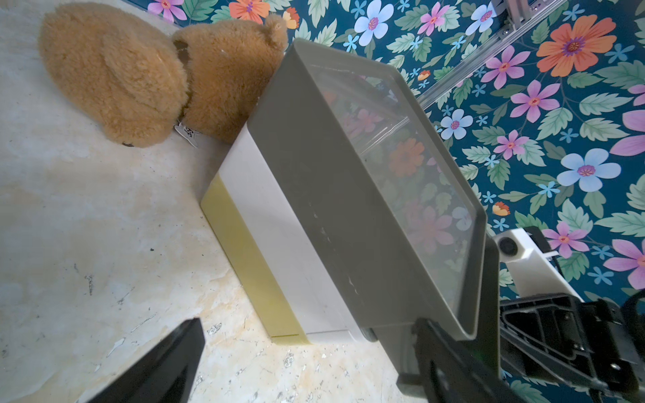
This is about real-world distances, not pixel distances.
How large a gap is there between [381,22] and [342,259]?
1.874 feet

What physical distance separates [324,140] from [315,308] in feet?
0.440

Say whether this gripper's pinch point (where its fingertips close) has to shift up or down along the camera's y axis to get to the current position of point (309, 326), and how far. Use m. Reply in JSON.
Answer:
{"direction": "down", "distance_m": 0.059}

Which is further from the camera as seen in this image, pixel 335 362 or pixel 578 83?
pixel 578 83

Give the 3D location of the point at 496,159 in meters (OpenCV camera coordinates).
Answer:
(0.524, -0.116, 0.636)

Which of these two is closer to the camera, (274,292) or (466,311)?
(466,311)

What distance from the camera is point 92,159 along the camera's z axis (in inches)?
9.23

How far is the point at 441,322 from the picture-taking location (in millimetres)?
127

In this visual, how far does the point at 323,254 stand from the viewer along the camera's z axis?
171 mm

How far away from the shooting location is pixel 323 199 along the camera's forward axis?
0.155 meters

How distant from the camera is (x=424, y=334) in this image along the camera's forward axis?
0.089 meters

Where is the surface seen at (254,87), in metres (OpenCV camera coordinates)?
(-0.070, -0.131, 0.273)

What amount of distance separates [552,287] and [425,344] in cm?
24.2

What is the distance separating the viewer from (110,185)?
0.771 feet

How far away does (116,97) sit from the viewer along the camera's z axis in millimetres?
208

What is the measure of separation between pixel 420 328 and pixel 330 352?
10.43 inches

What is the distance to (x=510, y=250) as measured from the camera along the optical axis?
0.811ft

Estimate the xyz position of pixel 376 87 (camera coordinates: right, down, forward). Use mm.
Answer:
(62, -106, 219)

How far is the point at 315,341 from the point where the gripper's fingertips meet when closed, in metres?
0.137

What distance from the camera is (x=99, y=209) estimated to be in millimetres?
221

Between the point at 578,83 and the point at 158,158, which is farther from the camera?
the point at 578,83

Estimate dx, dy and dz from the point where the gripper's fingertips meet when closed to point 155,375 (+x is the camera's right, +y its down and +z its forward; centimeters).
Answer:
(-4.8, -0.2, -2.8)

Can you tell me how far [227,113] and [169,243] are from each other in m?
0.161

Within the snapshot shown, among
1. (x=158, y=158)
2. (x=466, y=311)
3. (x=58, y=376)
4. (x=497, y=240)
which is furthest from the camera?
(x=158, y=158)

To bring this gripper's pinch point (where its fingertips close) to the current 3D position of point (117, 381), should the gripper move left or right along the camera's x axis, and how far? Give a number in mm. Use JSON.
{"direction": "left", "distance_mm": 54}

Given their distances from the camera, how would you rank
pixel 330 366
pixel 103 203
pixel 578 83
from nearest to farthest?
pixel 103 203 < pixel 330 366 < pixel 578 83

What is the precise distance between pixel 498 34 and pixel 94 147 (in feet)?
3.002
